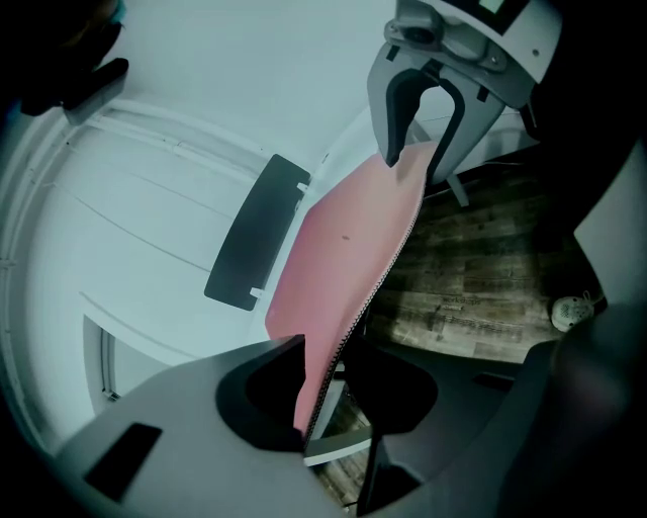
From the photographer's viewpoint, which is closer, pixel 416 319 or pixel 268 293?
pixel 268 293

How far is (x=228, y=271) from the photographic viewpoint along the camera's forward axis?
0.662 metres

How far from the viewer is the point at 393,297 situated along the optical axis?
3.383 feet

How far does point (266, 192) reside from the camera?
29.80 inches

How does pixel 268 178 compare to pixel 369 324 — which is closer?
pixel 268 178

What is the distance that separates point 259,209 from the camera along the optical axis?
74.0cm

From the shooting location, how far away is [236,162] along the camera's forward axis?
782 mm

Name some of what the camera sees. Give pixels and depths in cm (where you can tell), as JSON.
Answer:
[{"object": "dark flat panel", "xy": [253, 234], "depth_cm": 72.5}, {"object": "white counter", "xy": [171, 171]}]

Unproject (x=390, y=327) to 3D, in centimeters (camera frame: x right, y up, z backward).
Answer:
(45.6, -45.9, -95.6)

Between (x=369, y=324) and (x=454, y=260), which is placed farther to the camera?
(x=369, y=324)

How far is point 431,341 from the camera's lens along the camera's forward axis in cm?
69.8

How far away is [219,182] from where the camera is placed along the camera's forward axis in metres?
0.759

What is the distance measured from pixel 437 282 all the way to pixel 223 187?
140.7 cm

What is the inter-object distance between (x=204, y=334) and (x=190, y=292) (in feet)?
0.805

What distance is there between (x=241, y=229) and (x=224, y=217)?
20.6 centimetres

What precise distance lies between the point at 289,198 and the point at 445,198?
108.3 cm

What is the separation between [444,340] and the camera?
2.097 feet

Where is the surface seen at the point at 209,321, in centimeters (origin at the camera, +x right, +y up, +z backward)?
(-63.9, -33.8, -70.3)
